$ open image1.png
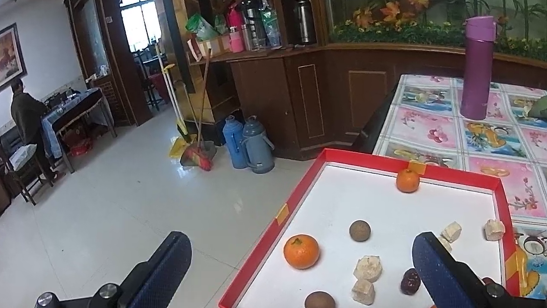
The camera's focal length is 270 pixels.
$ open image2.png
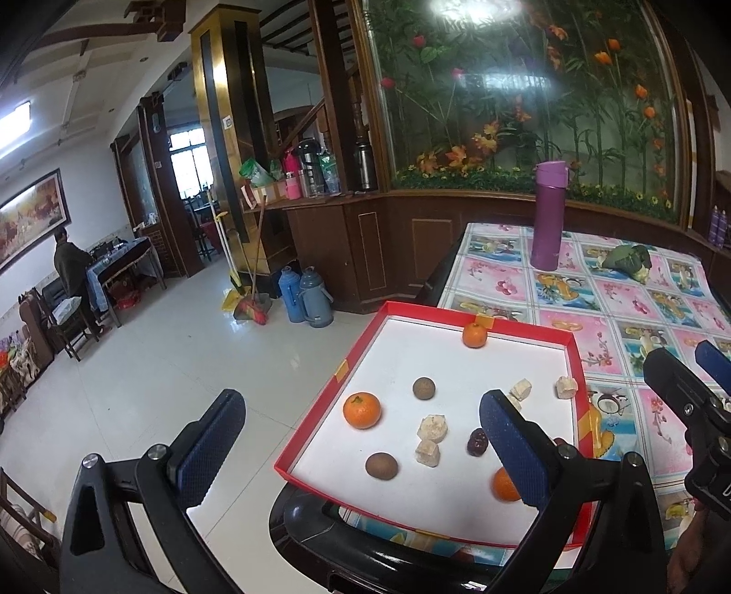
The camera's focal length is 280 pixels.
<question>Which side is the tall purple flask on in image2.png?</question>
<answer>right</answer>
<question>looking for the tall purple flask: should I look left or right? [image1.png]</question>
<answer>right</answer>
